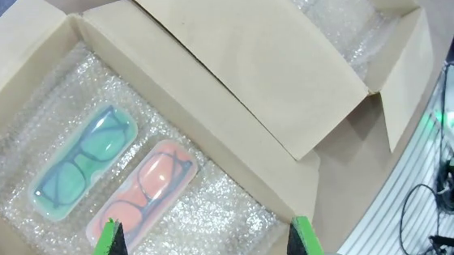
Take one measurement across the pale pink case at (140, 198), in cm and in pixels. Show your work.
Actual size ≈ 6.4 cm
Edges: (122, 183), (160, 216)
Apparent size = √((160 - 122)² + (216 - 183)²) = 50 px
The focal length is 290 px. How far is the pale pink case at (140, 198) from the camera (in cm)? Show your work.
Distance from the camera = focal length · actual size / apparent size = 290 · 6.4 / 50 = 37.1 cm
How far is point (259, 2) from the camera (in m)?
0.307
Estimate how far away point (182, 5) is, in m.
0.327
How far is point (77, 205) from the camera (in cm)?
34.9
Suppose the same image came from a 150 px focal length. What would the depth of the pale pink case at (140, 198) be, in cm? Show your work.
Distance from the camera = focal length · actual size / apparent size = 150 · 6.4 / 50 = 19.2 cm
